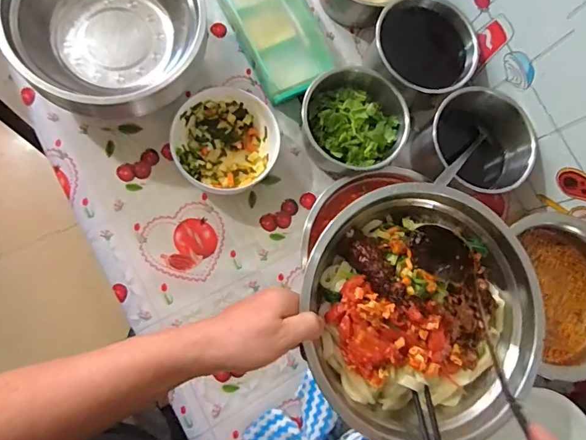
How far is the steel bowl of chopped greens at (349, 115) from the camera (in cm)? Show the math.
Edge pixels: (355, 66), (355, 173)
True size ≈ 15.6 cm
Size in the image = 173 - 66 = 107 px
Focal length ≈ 450 px
Depth = focal length × true size / size in the image = 450 × 15.6 / 107 = 65.6 cm
